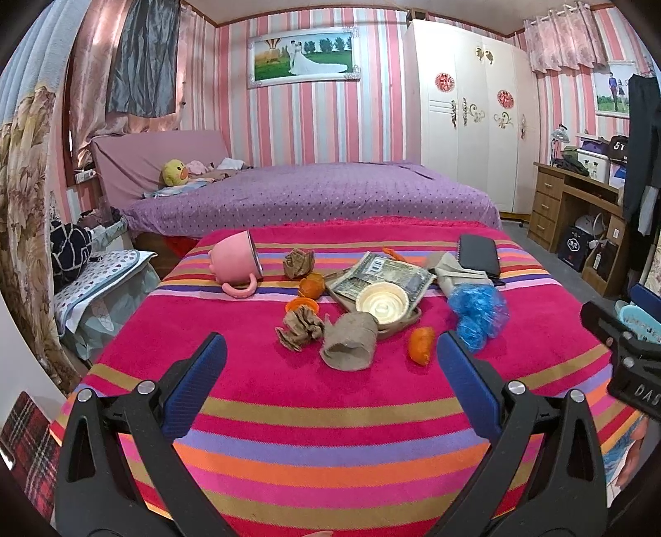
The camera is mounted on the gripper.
which way does the cream lid need to move to get to the pink mug? left or right?
Left

To end up at the pink mug, should the cardboard roll be nudged left or right?
Left

With fingers that open to 3 cm, is the cardboard roll narrow enough for the gripper to close around it?
No

which direction does the pink mug need to be dragged to reach the crumpled blue plastic bag located at x=475, y=312, right or left?
Right

